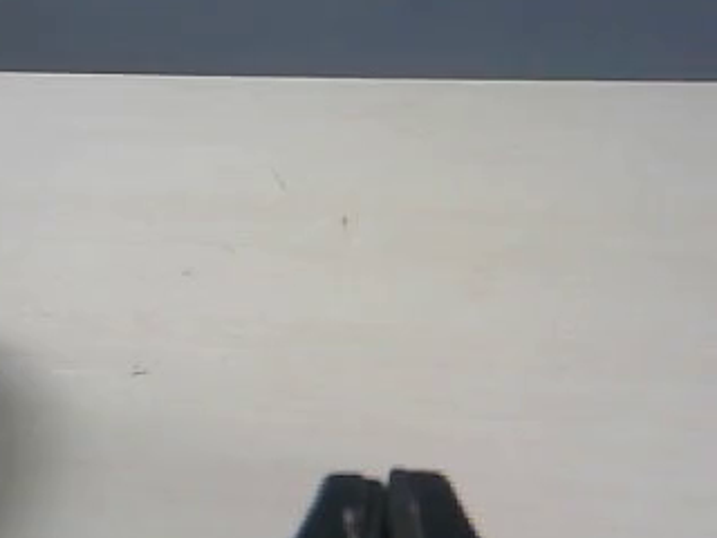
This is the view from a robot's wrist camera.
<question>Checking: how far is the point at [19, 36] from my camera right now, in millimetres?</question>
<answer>921 millimetres.</answer>
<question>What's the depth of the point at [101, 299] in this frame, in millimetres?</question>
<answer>446 millimetres.</answer>
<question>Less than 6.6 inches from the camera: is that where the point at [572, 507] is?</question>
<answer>No.</answer>
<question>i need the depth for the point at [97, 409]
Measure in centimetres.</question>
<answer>39.0 centimetres.</answer>
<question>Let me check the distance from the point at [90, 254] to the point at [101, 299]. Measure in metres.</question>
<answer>0.036 metres.</answer>
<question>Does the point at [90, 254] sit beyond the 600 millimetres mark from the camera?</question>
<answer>No.</answer>
